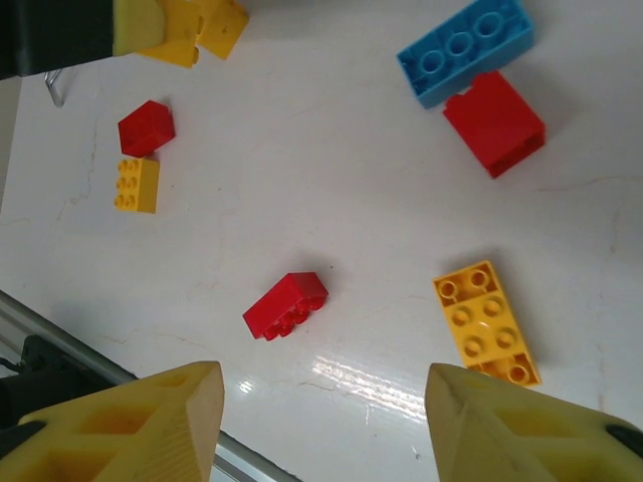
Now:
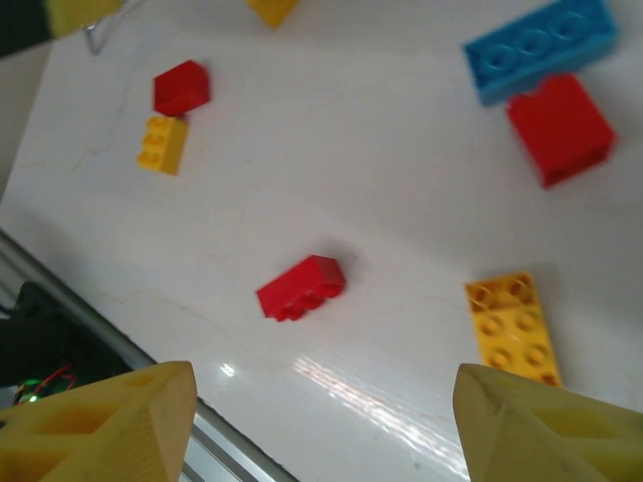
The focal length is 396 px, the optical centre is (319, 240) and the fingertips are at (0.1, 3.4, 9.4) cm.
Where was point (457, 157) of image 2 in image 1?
[409, 160]
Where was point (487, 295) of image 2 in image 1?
[454, 288]
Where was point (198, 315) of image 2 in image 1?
[195, 344]
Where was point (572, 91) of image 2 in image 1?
[499, 87]
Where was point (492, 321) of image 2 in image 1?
[462, 311]
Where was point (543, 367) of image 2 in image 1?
[513, 347]
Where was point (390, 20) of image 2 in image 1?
[330, 38]
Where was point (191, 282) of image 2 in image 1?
[184, 313]
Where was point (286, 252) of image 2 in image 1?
[268, 271]
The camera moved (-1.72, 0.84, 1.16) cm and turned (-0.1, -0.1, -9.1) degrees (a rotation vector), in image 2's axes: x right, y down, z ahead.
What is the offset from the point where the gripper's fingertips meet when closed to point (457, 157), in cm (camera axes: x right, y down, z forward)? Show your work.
Match in image 1: (409, 160)
Lens distortion: small
Corrected for the turn = (409, 160) rotated by (0.1, 0.1, 9.1) degrees = (421, 175)
Parallax in x = 421 − 457 = -36 px
Pixels from centre = 421 − 319 = 102 px
Depth = (focal length × move right − pixels from centre × move ahead) ÷ parallax = (396 × (-1.72) − 102 × 1.16) ÷ (-36) = (-681.12 − 118.32) ÷ (-36) = -799.44 ÷ (-36) = 22.2 cm
Right of the camera = (x − centre x) × depth ÷ focal length = (457 − 319) × 22.2 ÷ 396 = 7.7 cm
Down from the camera = (y − centre y) × depth ÷ focal length = (157 − 240) × 22.2 ÷ 396 = -4.7 cm
Offset = (right, down, depth) − fingertips = (7.7, -4.7, 22.2) − (0.1, 3.4, 9.4) = (7.6, -8.1, 12.8) cm
Between the fingers? no
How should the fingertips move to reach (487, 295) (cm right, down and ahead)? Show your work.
Match in image 1: (454, 288)
Lens distortion: small
Corrected for the turn = (454, 288) rotated by (0.1, 0.1, 9.1) degrees = (445, 308)
Parallax in x = 445 − 487 = -42 px
Pixels from centre = 445 − 319 = 126 px
Depth = (focal length × move right − pixels from centre × move ahead) ÷ parallax = (396 × (-1.72) − 126 × 1.16) ÷ (-42) = (-681.12 − 146.16) ÷ (-42) = -827.28 ÷ (-42) = 19.7 cm
Right of the camera = (x − centre x) × depth ÷ focal length = (487 − 319) × 19.7 ÷ 396 = 8.4 cm
Down from the camera = (y − centre y) × depth ÷ focal length = (295 − 240) × 19.7 ÷ 396 = 2.7 cm
Offset = (right, down, depth) − fingertips = (8.4, 2.7, 19.7) − (0.1, 3.4, 9.4) = (8.3, -0.7, 10.3) cm
Between the fingers? no
